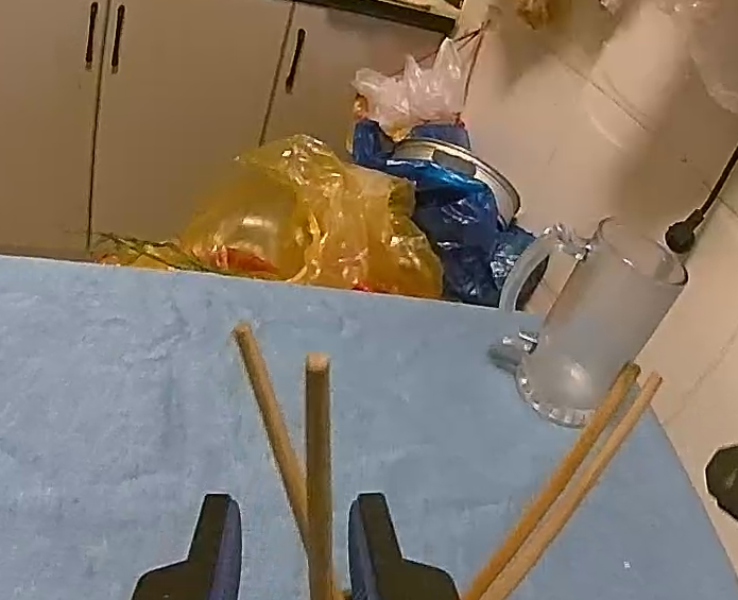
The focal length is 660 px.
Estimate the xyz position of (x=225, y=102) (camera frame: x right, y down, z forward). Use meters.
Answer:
(-0.294, -0.420, 1.313)

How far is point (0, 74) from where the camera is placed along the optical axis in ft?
3.720

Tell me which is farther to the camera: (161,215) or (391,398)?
(161,215)

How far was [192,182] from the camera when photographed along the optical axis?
1.417 m

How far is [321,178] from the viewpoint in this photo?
2.319 ft

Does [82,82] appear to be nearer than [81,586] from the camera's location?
No

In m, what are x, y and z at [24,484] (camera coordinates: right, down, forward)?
(-0.188, 0.100, 0.313)

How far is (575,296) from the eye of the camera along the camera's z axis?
466mm

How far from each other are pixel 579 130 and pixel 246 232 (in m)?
0.502

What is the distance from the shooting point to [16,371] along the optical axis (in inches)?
14.54

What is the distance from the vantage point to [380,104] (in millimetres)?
1170

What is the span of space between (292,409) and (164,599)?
34.7cm

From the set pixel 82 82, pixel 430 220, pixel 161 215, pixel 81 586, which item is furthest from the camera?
pixel 161 215

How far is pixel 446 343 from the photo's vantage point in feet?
1.748

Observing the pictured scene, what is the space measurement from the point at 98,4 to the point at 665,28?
100.3 cm

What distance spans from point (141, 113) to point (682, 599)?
128.4 centimetres

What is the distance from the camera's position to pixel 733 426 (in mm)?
602

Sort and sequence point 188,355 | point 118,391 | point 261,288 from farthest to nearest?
point 261,288, point 188,355, point 118,391

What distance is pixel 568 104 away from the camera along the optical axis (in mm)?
930

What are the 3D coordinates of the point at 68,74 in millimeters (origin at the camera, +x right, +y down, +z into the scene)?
(-600, -473, 1180)

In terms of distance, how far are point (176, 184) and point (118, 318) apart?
3.432ft

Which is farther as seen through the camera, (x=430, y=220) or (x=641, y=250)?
(x=430, y=220)

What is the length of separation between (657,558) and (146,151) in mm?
1260
